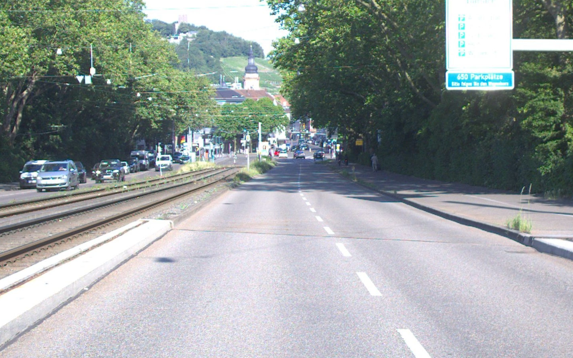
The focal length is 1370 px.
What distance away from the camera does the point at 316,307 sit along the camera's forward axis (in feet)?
46.7

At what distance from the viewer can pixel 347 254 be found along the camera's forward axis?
2165cm

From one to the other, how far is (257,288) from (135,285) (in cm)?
147

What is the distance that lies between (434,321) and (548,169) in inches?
1282

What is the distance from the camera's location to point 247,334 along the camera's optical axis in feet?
39.5

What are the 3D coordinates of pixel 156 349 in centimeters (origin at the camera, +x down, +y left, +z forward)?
(136, 105, 1104)

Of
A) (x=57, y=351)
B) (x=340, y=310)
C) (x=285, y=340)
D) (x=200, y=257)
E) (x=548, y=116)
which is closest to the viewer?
(x=57, y=351)

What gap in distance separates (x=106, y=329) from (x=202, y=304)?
218cm

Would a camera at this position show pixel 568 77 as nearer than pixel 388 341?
No

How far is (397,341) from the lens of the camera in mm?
11557

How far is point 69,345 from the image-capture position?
1135 cm

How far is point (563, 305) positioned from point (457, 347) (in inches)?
140

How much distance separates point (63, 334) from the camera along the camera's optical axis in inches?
469

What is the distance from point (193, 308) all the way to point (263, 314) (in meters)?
0.95

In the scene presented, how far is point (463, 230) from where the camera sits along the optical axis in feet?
95.5

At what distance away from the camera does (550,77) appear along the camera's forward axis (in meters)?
41.8

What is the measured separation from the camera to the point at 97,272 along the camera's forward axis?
54.1 ft

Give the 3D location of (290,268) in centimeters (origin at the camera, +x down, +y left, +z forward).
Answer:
(124, -6, 1918)

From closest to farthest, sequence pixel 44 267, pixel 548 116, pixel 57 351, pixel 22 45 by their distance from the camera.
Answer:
pixel 57 351 → pixel 44 267 → pixel 548 116 → pixel 22 45

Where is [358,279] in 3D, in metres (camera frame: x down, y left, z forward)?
(1.28, -0.92, 17.46)

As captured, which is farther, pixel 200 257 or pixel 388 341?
pixel 200 257

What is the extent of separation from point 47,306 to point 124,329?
2.92 ft
